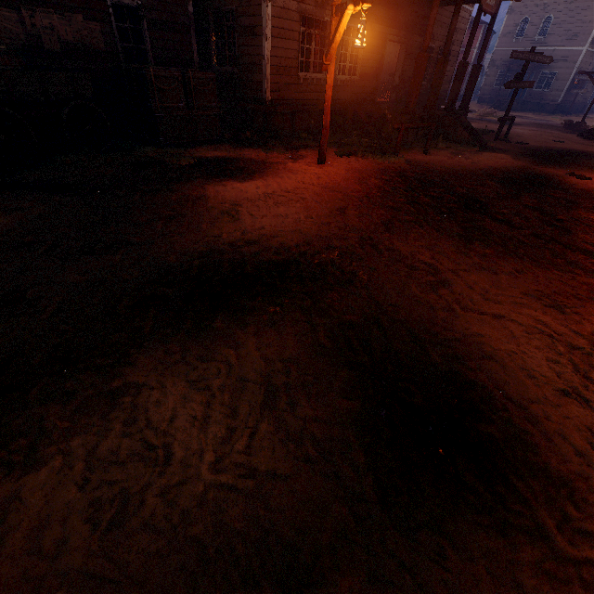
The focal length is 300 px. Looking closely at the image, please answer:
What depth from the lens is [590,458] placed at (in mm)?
1979

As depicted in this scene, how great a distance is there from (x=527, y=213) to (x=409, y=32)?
11.7m

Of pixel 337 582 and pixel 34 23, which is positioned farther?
pixel 34 23

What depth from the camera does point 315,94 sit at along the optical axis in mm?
10477

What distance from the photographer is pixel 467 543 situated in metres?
1.57

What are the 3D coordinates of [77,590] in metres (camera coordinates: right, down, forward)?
(-1.00, 1.34, 1.36)

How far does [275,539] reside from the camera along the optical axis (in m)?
1.54

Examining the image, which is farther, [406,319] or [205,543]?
[406,319]

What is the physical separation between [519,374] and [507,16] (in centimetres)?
4348

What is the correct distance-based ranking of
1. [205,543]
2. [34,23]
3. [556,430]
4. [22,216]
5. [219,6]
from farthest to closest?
[219,6]
[34,23]
[22,216]
[556,430]
[205,543]

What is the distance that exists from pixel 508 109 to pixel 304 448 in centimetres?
1841

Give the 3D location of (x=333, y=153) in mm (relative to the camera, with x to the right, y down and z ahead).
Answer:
(1131, -4425, 9164)

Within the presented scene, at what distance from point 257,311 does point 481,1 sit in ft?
42.8

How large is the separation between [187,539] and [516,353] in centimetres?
294

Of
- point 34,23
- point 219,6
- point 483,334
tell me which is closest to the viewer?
point 483,334

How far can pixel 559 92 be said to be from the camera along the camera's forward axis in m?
28.1

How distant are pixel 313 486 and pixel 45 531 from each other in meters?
1.40

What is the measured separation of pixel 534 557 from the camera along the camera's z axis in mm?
1539

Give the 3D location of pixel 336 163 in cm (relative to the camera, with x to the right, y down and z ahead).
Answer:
(107, -363, 809)

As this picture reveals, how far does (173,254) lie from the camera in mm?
3777

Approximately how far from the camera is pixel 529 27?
93.1 feet

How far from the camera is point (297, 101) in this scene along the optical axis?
10086mm

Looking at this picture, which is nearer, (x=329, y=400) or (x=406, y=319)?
(x=329, y=400)
